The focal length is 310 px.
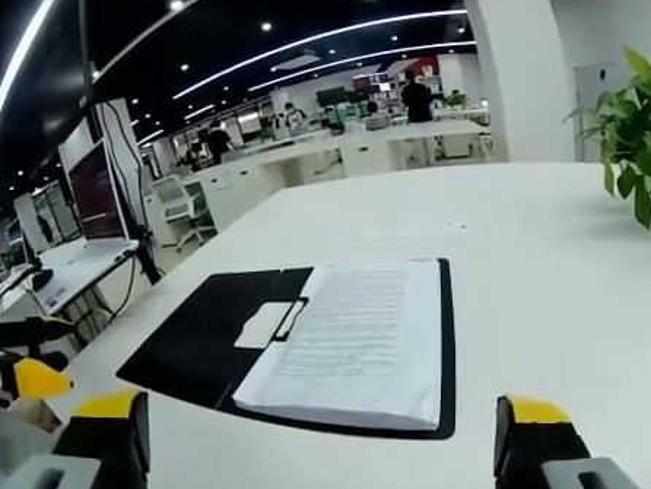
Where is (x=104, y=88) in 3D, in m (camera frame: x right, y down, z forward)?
(-3.463, -2.590, 3.509)

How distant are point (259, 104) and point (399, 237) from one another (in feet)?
20.405

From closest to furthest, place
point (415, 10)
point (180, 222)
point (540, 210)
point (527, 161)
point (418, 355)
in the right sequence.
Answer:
1. point (418, 355)
2. point (540, 210)
3. point (527, 161)
4. point (180, 222)
5. point (415, 10)

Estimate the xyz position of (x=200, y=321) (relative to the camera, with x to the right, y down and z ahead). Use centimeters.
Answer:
(-21.3, 13.0, 48.4)

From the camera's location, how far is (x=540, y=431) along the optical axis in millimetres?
56

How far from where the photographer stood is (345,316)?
1.286ft

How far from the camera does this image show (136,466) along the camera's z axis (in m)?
0.055

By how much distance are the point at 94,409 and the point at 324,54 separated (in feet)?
22.731

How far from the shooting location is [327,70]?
5877mm

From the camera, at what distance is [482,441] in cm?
19.7

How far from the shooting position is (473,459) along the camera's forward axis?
185 millimetres

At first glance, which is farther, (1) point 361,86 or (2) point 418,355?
(1) point 361,86

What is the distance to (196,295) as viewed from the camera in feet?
1.899

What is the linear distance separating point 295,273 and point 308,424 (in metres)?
0.326

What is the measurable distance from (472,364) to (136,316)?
2.053 feet

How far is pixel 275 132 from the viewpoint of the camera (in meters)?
5.884

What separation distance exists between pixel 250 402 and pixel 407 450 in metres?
0.169

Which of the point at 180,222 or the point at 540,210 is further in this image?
the point at 180,222

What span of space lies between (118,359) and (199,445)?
0.934 ft

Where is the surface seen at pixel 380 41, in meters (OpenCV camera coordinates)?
(1.172, -4.300, 5.421)

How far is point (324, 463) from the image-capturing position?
21.9 cm

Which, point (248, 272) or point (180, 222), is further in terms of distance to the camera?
point (180, 222)

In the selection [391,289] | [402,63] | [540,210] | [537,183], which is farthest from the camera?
[402,63]
